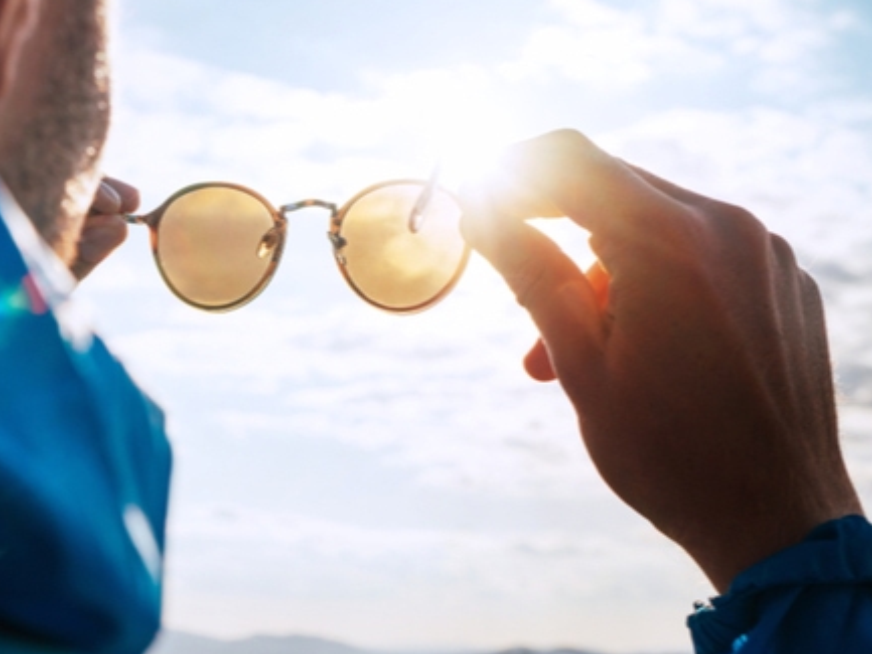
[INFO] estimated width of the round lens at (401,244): 4.8 cm
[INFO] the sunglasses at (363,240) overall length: 13.5 cm
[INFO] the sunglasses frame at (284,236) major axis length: 13.6 cm
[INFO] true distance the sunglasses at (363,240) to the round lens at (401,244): 2.1 cm
